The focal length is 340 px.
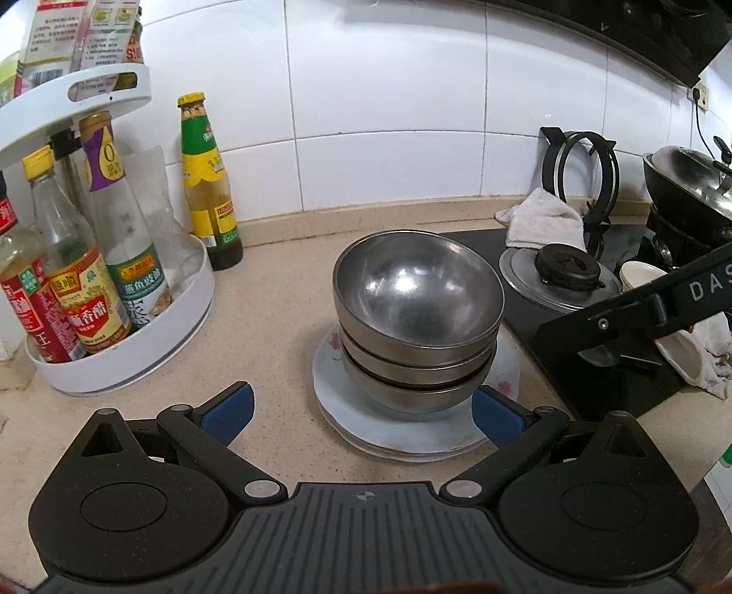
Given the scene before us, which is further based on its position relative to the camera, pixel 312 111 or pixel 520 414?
pixel 312 111

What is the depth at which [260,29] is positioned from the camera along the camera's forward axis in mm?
344

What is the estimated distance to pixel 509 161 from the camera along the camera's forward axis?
1.785 ft

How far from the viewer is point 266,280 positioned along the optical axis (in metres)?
0.433

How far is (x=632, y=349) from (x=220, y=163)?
1.797 ft

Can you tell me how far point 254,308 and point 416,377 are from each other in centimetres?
27.3

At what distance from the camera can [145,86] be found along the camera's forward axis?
0.729 ft

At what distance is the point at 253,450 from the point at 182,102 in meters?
0.400

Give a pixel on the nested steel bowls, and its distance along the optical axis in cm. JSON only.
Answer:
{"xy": [419, 297], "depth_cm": 21.3}

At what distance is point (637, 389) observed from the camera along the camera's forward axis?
0.239 m

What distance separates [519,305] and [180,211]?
1.565ft

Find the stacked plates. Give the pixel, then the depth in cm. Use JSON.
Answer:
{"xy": [389, 434], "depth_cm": 20.0}

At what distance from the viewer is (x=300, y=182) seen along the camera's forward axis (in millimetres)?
500

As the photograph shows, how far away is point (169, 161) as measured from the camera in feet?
1.330

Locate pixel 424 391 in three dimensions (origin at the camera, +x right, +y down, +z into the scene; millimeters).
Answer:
(26, 46, 174)

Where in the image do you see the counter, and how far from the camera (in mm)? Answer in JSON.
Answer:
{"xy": [275, 283], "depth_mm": 427}

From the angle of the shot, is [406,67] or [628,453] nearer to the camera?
[628,453]

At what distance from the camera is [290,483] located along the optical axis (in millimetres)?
204

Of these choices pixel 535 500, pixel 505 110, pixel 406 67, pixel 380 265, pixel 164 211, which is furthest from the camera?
pixel 505 110

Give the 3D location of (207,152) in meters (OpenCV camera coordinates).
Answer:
(-0.216, -0.196, 0.363)
